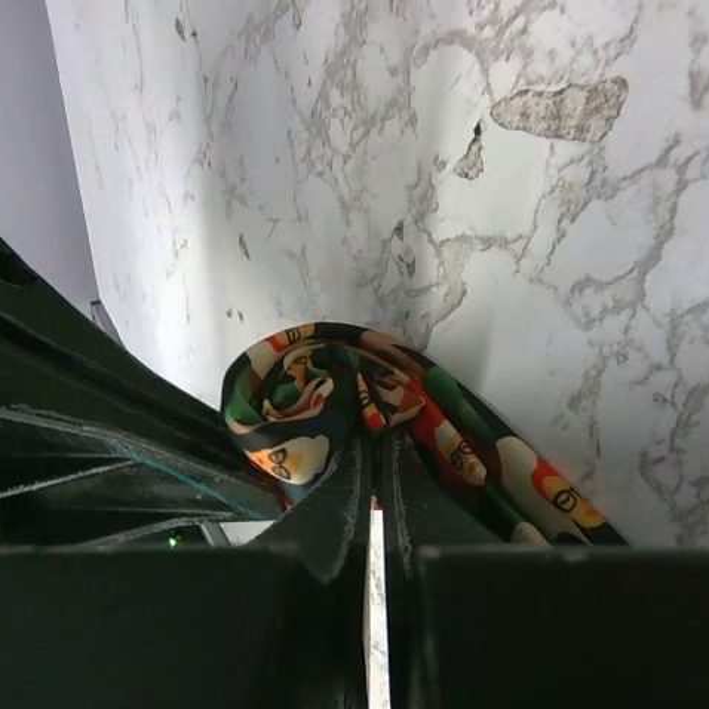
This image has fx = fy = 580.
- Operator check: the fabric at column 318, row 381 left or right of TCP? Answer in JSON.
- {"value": "left"}
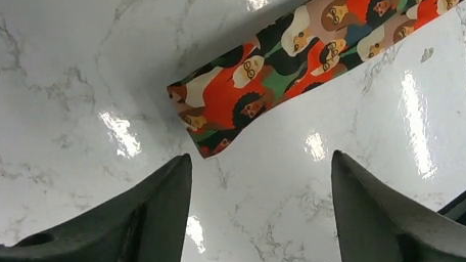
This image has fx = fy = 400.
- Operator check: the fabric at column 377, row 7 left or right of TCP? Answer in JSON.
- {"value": "right"}
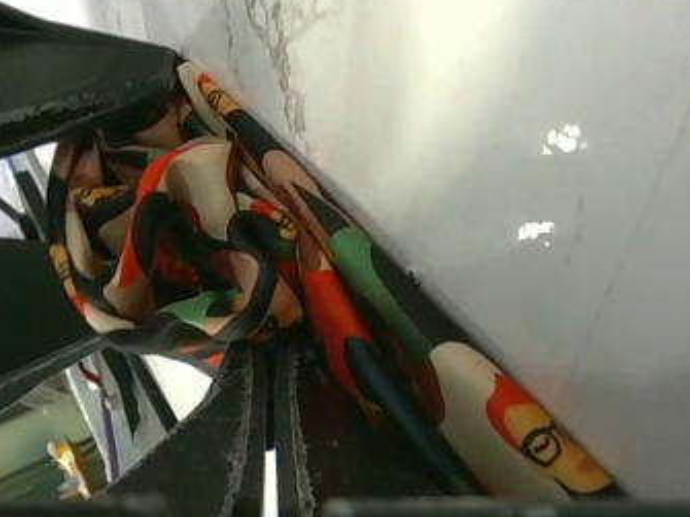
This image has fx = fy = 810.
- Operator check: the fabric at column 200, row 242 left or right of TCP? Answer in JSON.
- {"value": "left"}
